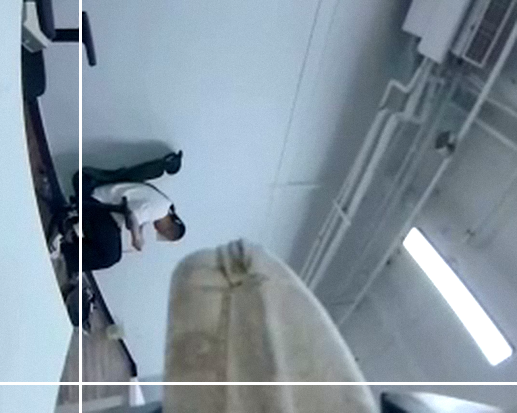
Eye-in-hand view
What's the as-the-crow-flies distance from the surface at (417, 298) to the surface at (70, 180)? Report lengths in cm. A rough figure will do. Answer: 372 centimeters
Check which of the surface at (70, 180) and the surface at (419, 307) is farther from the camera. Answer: the surface at (419, 307)
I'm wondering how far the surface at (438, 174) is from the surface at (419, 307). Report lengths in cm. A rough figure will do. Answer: 182 centimeters
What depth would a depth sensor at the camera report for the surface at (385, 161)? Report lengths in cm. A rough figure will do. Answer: 255 centimeters
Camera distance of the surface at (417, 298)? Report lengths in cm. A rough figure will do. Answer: 299 centimeters
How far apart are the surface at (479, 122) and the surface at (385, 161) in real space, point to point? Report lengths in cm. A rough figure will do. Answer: 88 centimeters
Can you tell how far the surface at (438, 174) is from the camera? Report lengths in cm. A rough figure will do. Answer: 196 centimeters
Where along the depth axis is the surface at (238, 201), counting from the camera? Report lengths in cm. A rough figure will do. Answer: 295 centimeters
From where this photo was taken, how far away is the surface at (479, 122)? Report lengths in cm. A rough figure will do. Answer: 200 centimeters
